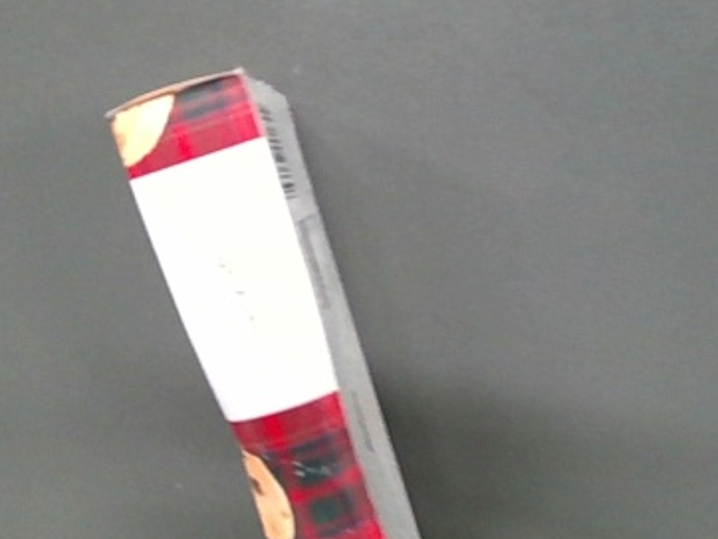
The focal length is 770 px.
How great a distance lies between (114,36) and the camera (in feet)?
0.953

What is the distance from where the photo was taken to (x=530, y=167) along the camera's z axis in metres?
0.286

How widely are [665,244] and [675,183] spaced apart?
0.023 metres

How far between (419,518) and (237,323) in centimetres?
13.9

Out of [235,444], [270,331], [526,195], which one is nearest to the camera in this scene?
[270,331]

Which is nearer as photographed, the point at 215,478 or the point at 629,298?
the point at 629,298

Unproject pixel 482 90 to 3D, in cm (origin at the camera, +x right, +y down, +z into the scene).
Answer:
(4.5, -6.5, 28.3)

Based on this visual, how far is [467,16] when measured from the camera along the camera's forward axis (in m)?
0.280

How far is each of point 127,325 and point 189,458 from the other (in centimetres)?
6.0

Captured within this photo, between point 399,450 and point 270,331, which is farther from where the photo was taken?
point 399,450

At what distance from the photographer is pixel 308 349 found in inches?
8.64

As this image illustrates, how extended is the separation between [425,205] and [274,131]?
7.8cm

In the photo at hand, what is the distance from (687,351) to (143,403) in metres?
0.215

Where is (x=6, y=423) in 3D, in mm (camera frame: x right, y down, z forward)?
(-145, 64, 316)

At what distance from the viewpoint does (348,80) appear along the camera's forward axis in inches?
11.28

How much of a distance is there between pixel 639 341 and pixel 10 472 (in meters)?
0.261

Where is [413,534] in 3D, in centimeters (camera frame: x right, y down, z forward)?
(2.1, 10.2, 29.1)

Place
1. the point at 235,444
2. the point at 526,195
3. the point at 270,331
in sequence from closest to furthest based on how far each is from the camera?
the point at 270,331 < the point at 526,195 < the point at 235,444

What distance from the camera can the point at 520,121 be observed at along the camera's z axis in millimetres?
284

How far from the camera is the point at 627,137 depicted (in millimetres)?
282

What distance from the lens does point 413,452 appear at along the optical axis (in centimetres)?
30.4

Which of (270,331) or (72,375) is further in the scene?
(72,375)

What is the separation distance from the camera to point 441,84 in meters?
0.284
